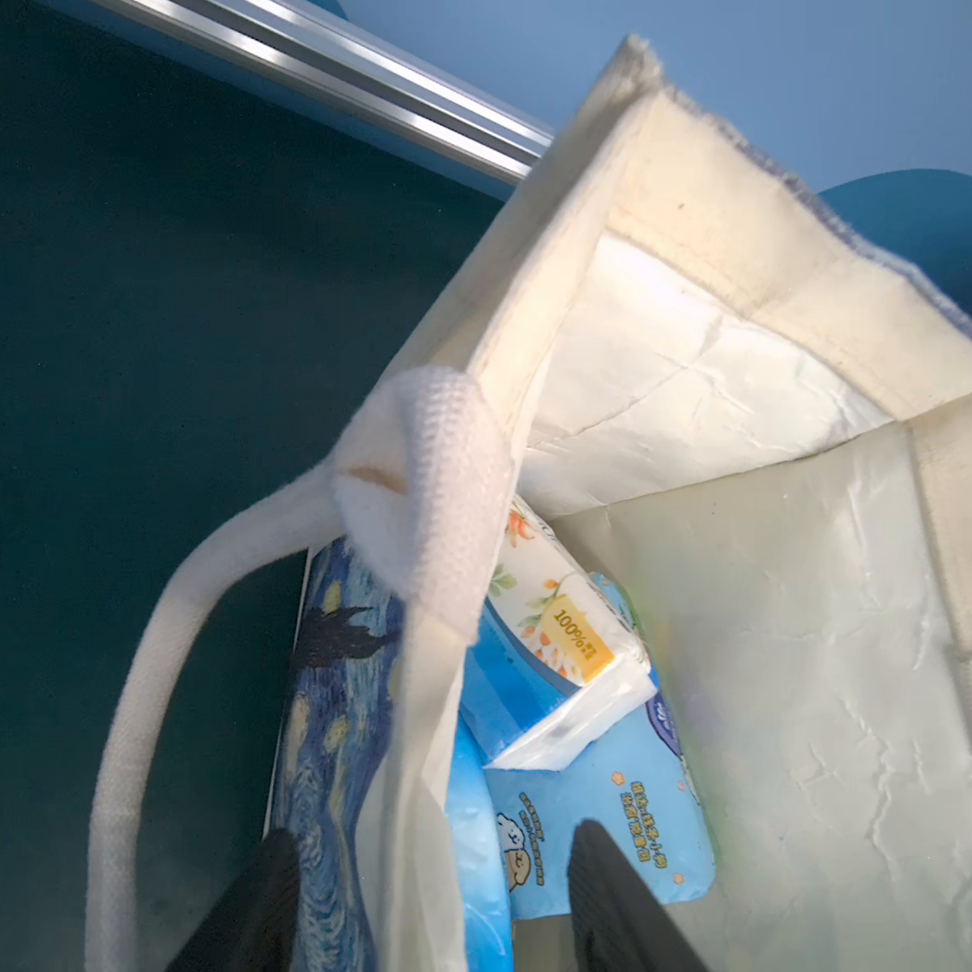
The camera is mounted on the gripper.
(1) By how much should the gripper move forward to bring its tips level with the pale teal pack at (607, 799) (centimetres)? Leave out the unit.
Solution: 9.6
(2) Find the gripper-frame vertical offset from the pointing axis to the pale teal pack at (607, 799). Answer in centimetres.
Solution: down by 11.9
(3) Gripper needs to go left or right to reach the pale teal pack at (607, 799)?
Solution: right
